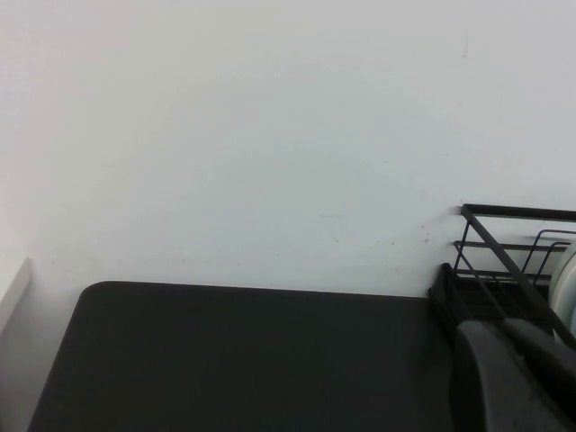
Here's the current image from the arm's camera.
**Estimate, in the real 3D scene, the distance from point (x=365, y=280) to point (x=198, y=299). Use a full sentence.**
The 3D distance between point (x=365, y=280) and point (x=198, y=299) comes to 22.6 cm.

**So how far is point (x=567, y=287) from point (x=157, y=367)? Use a full sentence.**
The distance of point (x=567, y=287) from point (x=157, y=367) is about 42.1 cm.

**What distance separates point (x=198, y=299) from the camera? Use a full sentence.**
Point (x=198, y=299) has a depth from the camera of 66.7 cm.

**What's the camera depth reading for point (x=365, y=280)? Use a full sentence.**
In camera coordinates, point (x=365, y=280) has a depth of 73.4 cm.

**From the camera, how far is point (x=157, y=367)? Use a full sentence.**
From where the picture was taken, point (x=157, y=367) is about 55.8 cm away.

**Looking at this photo, what's the depth of point (x=29, y=203)? Use a full sentence.**
In camera coordinates, point (x=29, y=203) has a depth of 63.5 cm.

**I'd like the distance from the camera to point (x=186, y=356). Use a full sentence.**
Measured from the camera, point (x=186, y=356) is 57.7 cm away.

